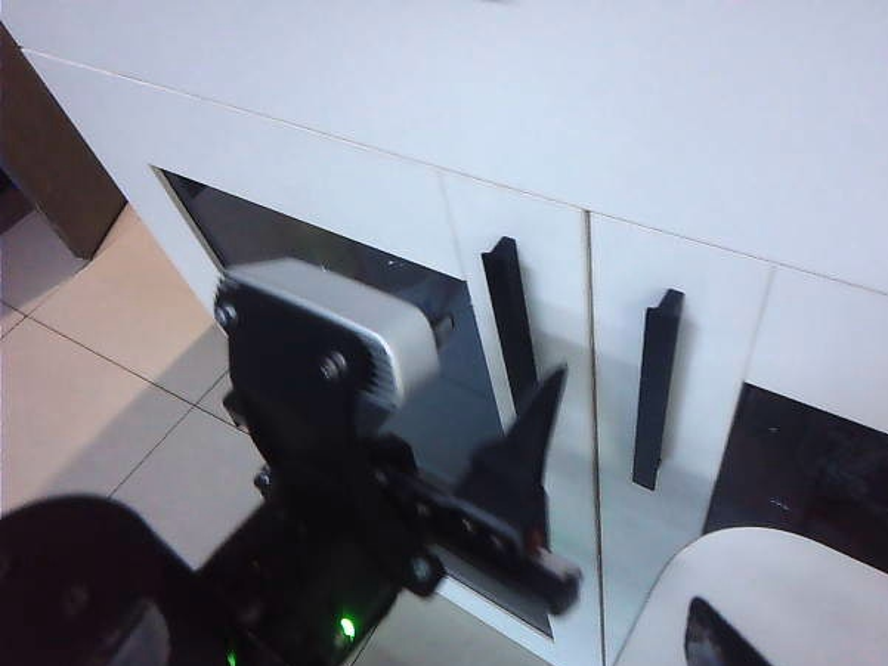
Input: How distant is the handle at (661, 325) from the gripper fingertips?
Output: Approximately 18.8 cm.
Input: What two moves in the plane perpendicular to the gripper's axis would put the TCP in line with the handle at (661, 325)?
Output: 7.5 cm to the right / 4.5 cm down.
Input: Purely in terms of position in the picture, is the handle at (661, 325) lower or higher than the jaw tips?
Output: Higher.
